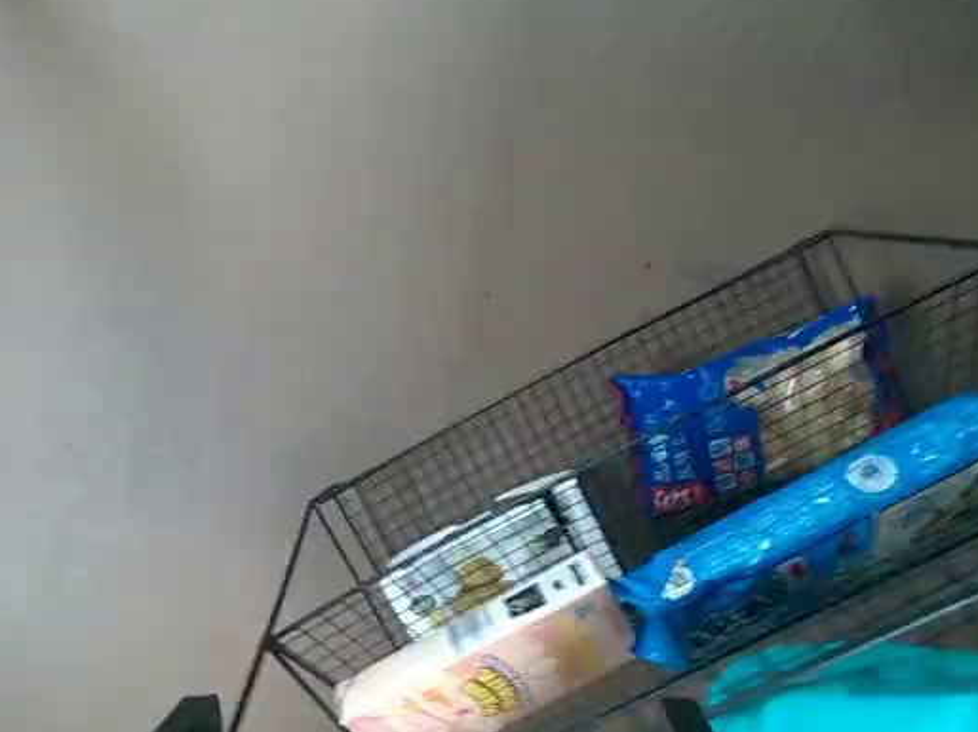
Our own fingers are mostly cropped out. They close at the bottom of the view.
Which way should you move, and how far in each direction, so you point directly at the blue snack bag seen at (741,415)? right 17.8 cm and up 3.6 cm
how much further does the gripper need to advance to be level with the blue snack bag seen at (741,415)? 34.5 cm
